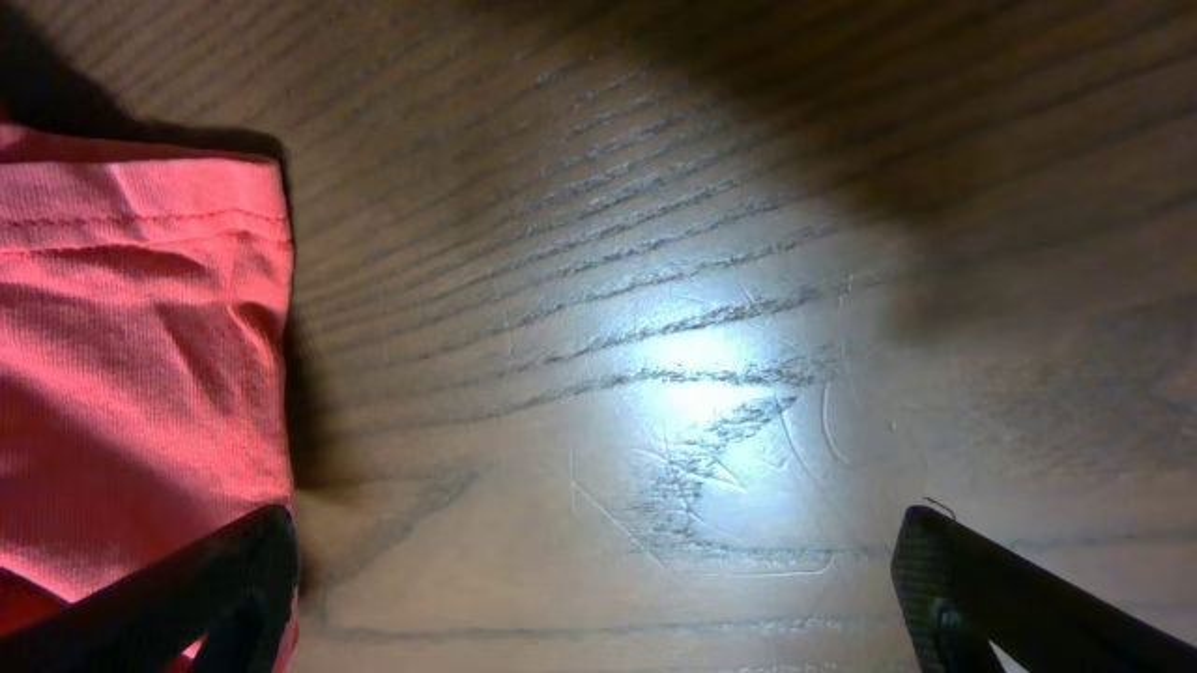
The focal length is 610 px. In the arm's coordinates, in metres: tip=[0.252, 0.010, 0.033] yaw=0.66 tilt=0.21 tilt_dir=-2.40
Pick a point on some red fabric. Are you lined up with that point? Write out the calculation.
Red fabric: at (146, 255)
Spot straight below the gripper: (638, 394)
Error right in the picture ≈ -0.110 m
Error up in the picture ≈ 0.030 m
Picture right, in the arm's axes = (cos(yaw), sin(yaw)) = (cos(0.66), sin(0.66)) = (0.790, 0.613)
Picture up, in the arm's axes = (-sin(yaw), cos(yaw)) = (-0.613, 0.790)
Move = error right × picture right + error up × picture up = -0.110 × (0.790, 0.613) + 0.030 × (-0.613, 0.790) = (-0.105, -0.044) m
Target = tip + move = (0.252, 0.010) + (-0.105, -0.044) = (0.147, -0.034) m
Length of the move = √((-0.105)² + (-0.044)²) = 0.114 m
Lined up (within 0.02 m)? 0.114 ≥ 0.02, so no
